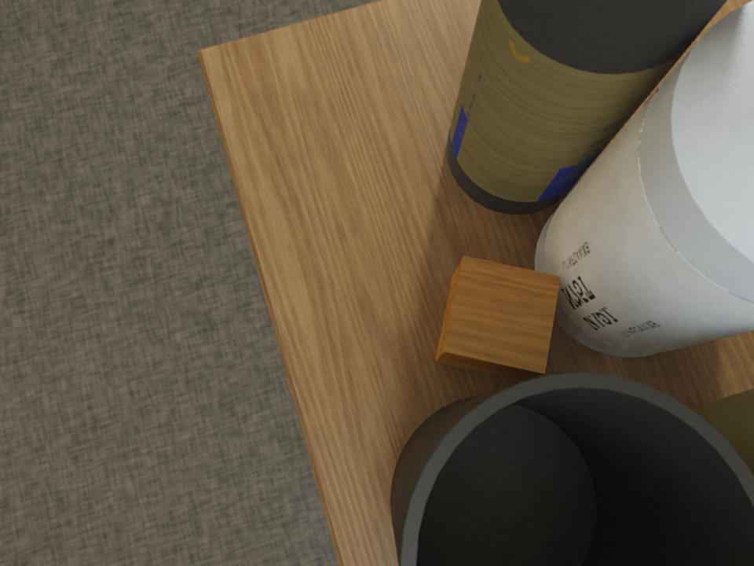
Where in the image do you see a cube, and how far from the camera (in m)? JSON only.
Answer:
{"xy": [499, 319], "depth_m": 0.206}

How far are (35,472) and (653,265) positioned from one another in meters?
1.060

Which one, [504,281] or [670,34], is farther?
[504,281]

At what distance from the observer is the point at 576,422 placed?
20.1 centimetres

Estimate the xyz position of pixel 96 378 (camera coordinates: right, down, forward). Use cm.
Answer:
(-44.8, 15.3, 100.9)

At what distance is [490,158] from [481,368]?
73 mm

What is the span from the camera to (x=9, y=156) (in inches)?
42.94

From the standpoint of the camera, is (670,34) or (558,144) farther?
(558,144)

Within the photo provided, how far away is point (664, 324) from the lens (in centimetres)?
17.7

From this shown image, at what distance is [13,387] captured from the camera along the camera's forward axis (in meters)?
1.006

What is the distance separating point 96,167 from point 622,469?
108.5 cm

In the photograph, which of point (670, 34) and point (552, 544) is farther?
point (552, 544)

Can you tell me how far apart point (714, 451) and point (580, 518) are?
0.102 m

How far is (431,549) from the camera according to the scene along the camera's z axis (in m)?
0.218

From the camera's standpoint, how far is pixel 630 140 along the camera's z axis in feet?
0.508

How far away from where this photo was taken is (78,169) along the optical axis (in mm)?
1086

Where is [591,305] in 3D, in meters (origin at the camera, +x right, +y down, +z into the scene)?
(0.068, 0.007, 0.201)

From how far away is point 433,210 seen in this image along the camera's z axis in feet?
0.817
